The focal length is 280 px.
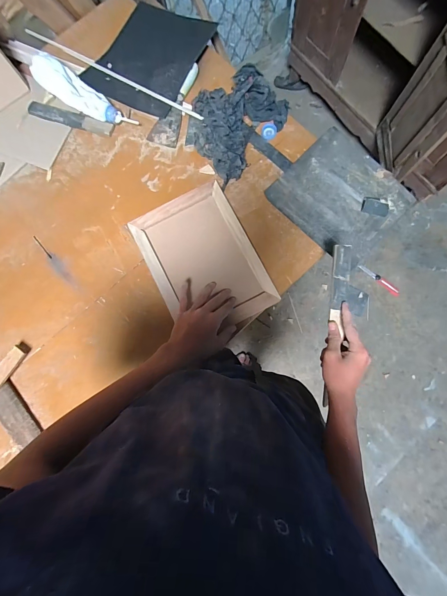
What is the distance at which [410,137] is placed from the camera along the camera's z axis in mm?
1002

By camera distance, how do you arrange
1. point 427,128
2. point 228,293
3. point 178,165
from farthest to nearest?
point 427,128 → point 178,165 → point 228,293

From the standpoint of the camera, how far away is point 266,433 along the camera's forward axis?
11.45 inches

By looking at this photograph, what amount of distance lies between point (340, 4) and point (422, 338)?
1379 mm

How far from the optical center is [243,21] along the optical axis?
1341 millimetres

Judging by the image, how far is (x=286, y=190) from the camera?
0.607 metres

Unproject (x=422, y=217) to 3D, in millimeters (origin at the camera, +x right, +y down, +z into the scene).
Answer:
(971, -393, 1381)

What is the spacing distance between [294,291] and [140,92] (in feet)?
3.271

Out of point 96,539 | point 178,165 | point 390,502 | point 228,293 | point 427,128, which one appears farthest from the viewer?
point 390,502

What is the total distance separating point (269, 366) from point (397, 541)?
862mm

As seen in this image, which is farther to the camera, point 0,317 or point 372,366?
point 372,366

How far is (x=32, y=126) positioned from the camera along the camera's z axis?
2.096 feet

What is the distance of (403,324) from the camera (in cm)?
132.2

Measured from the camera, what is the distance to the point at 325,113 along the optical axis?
58.05 inches

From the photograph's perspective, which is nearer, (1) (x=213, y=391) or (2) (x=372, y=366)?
(1) (x=213, y=391)

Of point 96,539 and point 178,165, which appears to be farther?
point 178,165

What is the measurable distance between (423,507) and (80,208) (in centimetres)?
165.7

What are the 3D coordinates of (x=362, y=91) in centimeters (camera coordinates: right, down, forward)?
(61.6, -91.5, 125.2)

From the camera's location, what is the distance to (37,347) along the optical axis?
58.6cm

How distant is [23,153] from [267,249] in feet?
1.948

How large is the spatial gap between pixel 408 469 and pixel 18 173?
5.583ft

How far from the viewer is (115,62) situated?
672mm

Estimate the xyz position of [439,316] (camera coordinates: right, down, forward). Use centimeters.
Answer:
(100.2, 8.7, 131.4)
